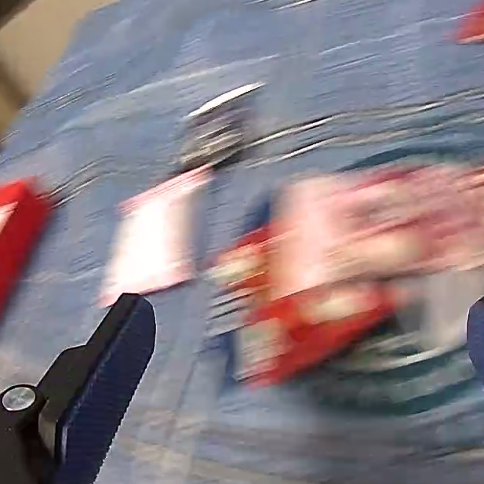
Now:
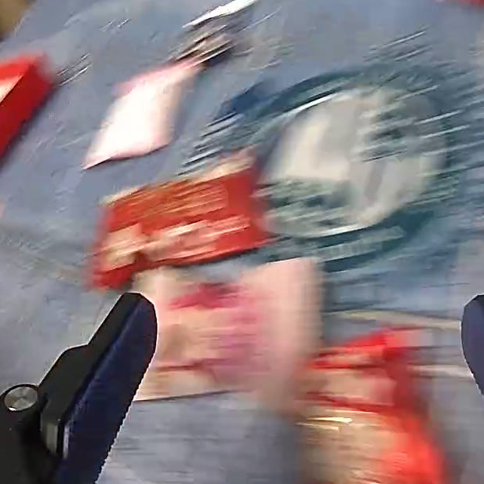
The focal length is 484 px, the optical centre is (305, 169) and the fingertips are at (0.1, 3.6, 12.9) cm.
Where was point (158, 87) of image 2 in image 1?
[169, 201]
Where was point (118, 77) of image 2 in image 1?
[121, 192]
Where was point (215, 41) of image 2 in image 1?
[222, 140]
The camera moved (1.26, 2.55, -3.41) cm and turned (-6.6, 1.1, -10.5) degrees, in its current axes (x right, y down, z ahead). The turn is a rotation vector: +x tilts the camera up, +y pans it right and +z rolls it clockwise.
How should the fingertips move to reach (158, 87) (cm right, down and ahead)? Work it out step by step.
Match in image 1: (169, 201)
Lens distortion: too large to triangulate
Depth by eye ≈ 29.2 cm
Right of the camera ≈ -9.3 cm
Down from the camera ≈ -5.2 cm
From the fingertips = (right, down, depth) - fingertips = (-9.3, -5.2, 29.2) - (0.1, 3.6, 12.9) = (-9.4, -8.8, 16.3) cm
Between the fingers? no
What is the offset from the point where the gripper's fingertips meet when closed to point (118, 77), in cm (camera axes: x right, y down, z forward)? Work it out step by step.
Match in image 1: (121, 192)
Lens distortion: too large to triangulate
Depth by eye ≈ 33.4 cm
Right of the camera ≈ -13.9 cm
Down from the camera ≈ -6.8 cm
From the fingertips = (right, down, depth) - fingertips = (-13.9, -6.8, 33.4) - (0.1, 3.6, 12.9) = (-14.0, -10.4, 20.5) cm
Between the fingers? no
